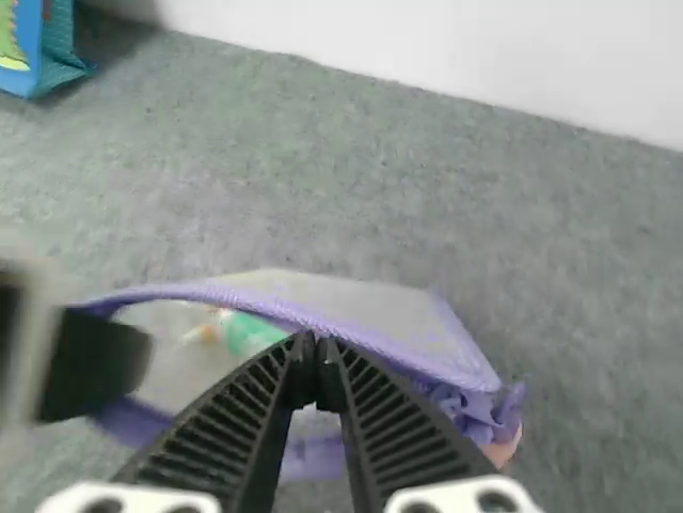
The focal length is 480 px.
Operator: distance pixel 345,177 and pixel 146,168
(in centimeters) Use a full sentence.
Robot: A string stretched from pixel 345,177 to pixel 146,168 would measure 17.2 cm.
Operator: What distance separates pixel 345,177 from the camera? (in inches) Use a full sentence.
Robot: Along the camera's viewing axis, pixel 345,177 is 15.6 in out.
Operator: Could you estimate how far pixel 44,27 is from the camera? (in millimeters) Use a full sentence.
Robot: The distance from the camera to pixel 44,27 is 438 mm.
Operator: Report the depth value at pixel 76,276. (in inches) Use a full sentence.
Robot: The camera sees pixel 76,276 at a depth of 13.9 in.
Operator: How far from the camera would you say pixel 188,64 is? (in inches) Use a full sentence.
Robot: The distance between the lens and pixel 188,64 is 19.6 in.
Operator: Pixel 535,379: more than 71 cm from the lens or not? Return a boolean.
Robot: False
